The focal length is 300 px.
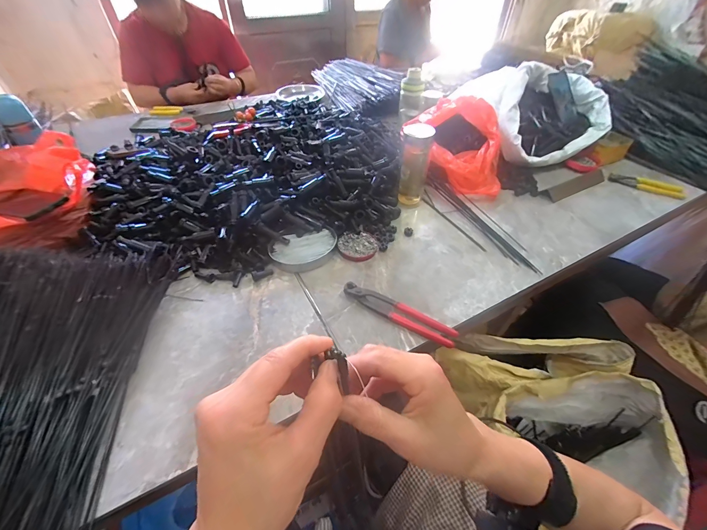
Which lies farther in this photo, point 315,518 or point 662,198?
point 662,198

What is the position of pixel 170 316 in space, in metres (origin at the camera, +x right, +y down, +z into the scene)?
(-0.301, 0.085, 0.500)

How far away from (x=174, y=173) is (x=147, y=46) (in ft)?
2.67

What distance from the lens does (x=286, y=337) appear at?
486mm

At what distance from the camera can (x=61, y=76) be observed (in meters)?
1.34

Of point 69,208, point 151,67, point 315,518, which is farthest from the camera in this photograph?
point 151,67

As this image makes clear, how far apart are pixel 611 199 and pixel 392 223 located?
55.4 cm

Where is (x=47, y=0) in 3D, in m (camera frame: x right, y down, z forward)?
(-1.196, -1.034, 1.191)

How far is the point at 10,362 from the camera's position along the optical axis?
14.88 inches

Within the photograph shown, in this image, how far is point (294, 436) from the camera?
0.585ft

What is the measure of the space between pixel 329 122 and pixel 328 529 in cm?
90.0

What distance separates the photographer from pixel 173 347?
0.47 meters

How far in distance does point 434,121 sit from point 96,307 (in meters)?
0.83

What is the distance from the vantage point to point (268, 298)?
535 mm

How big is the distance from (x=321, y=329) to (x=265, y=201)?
29.9 cm

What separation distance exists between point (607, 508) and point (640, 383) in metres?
0.40

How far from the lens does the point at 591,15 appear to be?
5.515ft

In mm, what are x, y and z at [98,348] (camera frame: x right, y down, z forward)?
(-346, 113, 413)

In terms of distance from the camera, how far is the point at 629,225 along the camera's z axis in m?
0.67

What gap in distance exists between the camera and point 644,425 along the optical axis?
624 millimetres

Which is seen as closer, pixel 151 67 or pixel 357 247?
pixel 357 247

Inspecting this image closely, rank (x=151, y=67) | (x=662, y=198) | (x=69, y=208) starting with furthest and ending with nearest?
(x=151, y=67) > (x=662, y=198) > (x=69, y=208)

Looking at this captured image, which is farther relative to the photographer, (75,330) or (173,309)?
(173,309)
